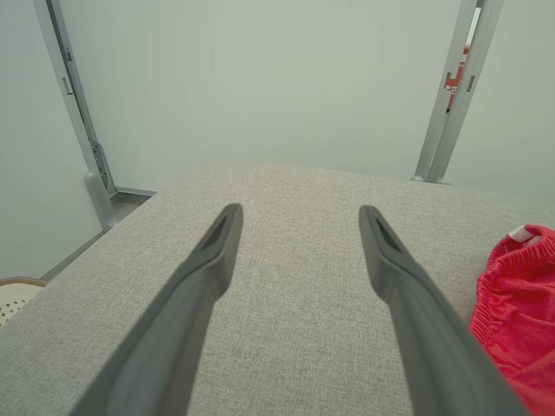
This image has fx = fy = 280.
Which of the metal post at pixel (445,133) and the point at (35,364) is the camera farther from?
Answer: metal post at pixel (445,133)
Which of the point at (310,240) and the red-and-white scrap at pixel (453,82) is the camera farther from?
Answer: red-and-white scrap at pixel (453,82)
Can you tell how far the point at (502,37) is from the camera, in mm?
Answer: 540
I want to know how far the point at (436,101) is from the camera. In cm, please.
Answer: 64
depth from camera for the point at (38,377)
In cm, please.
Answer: 21
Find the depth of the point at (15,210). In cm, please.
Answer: 57
